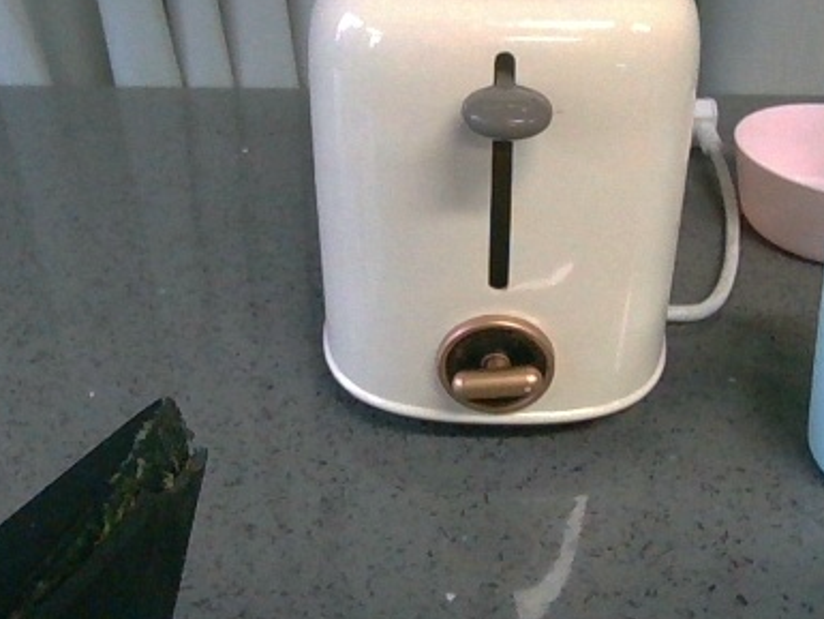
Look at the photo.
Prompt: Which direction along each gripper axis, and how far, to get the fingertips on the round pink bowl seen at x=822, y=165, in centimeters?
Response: Right 20.3 cm, down 14.2 cm and forward 36.2 cm.

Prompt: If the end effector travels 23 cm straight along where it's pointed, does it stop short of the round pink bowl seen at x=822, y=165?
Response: Yes.

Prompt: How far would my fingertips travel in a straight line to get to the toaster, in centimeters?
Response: 13.6 cm.

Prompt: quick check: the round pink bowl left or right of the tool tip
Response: Right.

